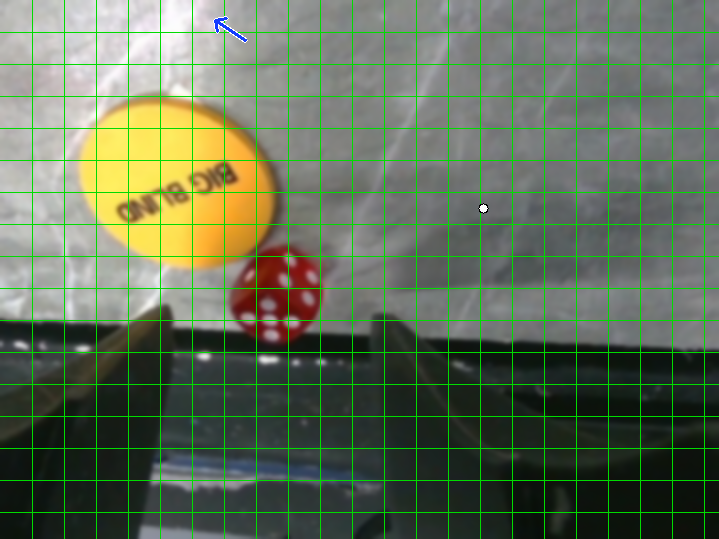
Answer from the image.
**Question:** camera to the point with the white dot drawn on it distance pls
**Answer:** 14.4 centimetres

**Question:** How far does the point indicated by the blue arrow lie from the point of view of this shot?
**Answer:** 11.8 centimetres

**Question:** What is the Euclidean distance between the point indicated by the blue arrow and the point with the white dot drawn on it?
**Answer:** 7.2 centimetres

